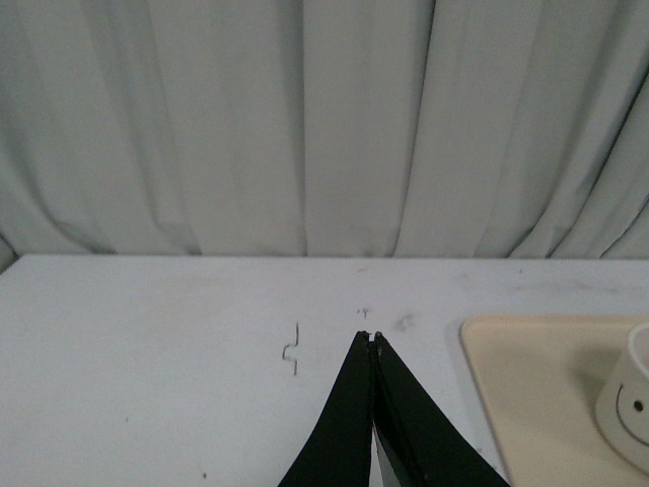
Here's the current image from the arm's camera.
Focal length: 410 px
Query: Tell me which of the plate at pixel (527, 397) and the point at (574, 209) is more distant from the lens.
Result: the point at (574, 209)
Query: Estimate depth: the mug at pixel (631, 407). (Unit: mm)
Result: 299 mm
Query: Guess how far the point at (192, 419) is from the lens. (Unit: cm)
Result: 35.0 cm
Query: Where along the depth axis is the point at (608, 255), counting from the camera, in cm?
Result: 54.6 cm
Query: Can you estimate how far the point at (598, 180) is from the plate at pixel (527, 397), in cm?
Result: 26.9 cm
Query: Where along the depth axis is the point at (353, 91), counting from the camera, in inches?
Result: 15.7 in
